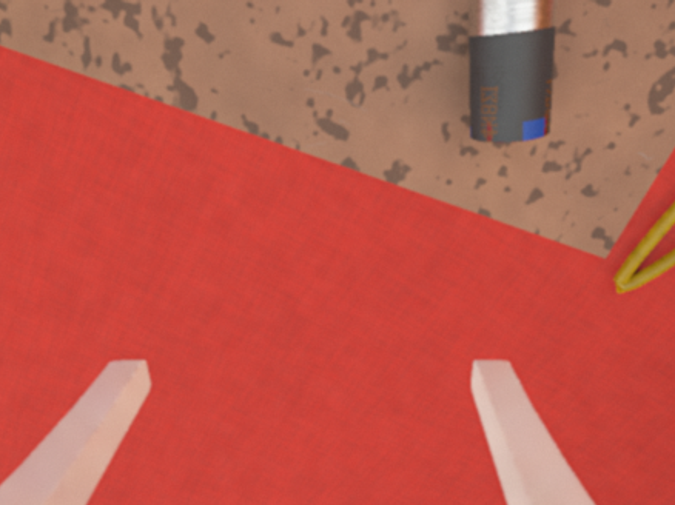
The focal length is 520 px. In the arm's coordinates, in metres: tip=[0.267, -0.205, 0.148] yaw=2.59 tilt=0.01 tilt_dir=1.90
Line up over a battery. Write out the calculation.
Battery: pixel (510, 68)
Going straight down, the gripper lands at: (332, 179)
Error right in the image ≈ 0.070 m
Error up in the image ≈ 0.052 m
Image right, in the arm's axes = (cos(yaw), sin(yaw)) = (cos(2.59), sin(2.59)) = (-0.852, 0.524)
Image up, in the arm's axes = (-sin(yaw), cos(yaw)) = (-0.524, -0.852)
Move = error right * image right + error up * image up = 0.070 * (-0.852, 0.524) + 0.052 * (-0.524, -0.852) = (-0.087, -0.008) m
Target = tip + move = (0.267, -0.205) + (-0.087, -0.008) = (0.180, -0.213) m
Length of the move = sqrt((-0.087)^2 + (-0.008)^2) = 0.087 m
Already lined up (within 0.02 m)? 0.087 >= 0.02, so no
